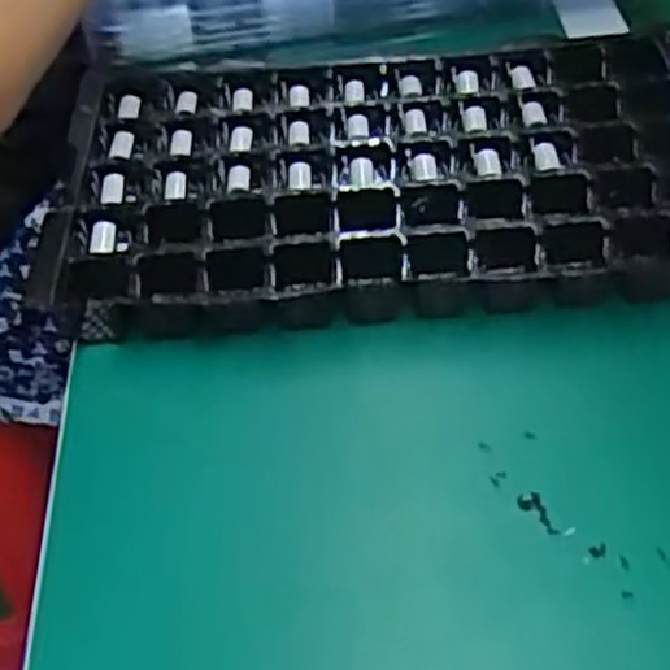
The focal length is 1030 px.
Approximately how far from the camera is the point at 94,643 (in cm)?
41.2

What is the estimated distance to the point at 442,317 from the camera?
1.615 ft

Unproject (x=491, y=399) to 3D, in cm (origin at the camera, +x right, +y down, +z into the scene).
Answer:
(6.9, 2.8, 45.6)

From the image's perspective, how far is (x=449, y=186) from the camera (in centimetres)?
52.2

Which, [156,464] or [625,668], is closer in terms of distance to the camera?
[625,668]

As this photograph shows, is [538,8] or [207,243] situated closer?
[207,243]

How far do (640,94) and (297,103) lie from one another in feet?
0.630

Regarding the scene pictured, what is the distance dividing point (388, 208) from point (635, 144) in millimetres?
139

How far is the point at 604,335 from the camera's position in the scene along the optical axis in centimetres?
48.1

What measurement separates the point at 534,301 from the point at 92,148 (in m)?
0.249

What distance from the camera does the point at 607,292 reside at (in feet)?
1.593

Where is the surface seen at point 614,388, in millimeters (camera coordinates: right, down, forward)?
(123, 24, 452)

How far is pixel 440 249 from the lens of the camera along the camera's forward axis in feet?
1.633

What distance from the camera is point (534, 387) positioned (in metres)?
0.461

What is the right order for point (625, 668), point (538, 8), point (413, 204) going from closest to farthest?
point (625, 668), point (413, 204), point (538, 8)

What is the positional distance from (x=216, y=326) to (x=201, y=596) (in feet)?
0.413

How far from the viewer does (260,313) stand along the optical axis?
479mm

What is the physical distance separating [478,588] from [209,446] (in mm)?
132

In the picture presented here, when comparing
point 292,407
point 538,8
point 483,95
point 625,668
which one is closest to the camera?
point 625,668

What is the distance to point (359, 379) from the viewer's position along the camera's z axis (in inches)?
18.60

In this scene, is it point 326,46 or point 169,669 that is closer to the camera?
point 169,669

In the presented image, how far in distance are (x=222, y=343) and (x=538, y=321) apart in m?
0.150

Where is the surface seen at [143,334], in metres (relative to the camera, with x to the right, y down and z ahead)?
(-0.090, -0.001, 0.490)
